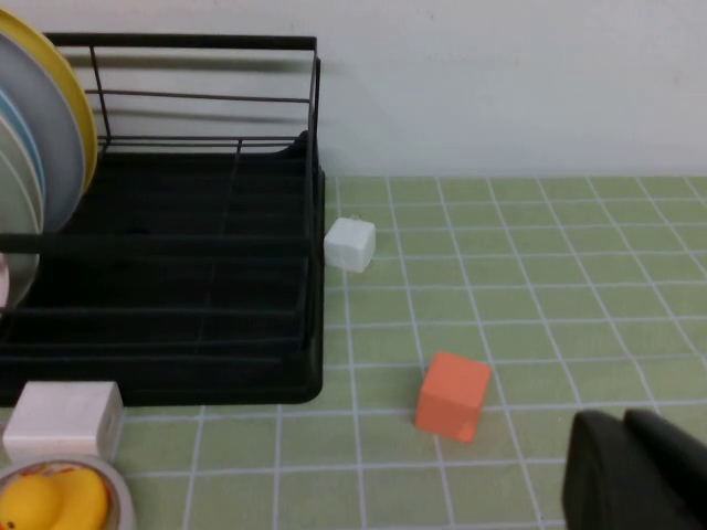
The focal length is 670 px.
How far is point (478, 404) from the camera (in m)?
0.399
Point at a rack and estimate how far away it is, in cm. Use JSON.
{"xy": [200, 45], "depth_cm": 57.2}
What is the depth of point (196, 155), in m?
0.631
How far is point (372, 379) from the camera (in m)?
0.455
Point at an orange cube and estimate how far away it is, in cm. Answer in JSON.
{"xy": [453, 395], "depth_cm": 40.4}
